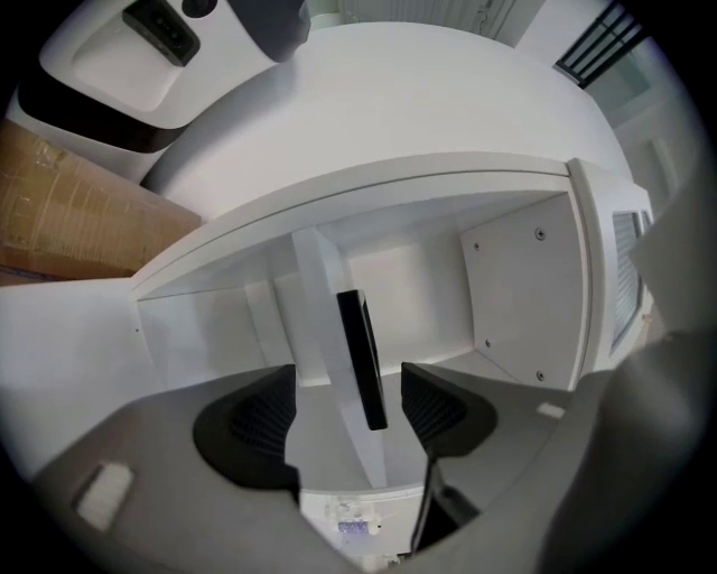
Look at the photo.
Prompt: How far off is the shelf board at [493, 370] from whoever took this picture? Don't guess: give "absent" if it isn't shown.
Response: roughly 23.7 cm

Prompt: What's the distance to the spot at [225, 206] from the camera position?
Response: roughly 34.8 cm

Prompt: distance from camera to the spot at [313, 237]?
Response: roughly 9.4 cm

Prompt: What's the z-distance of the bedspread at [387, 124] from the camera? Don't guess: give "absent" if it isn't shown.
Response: absent

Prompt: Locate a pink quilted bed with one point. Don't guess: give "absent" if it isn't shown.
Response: absent

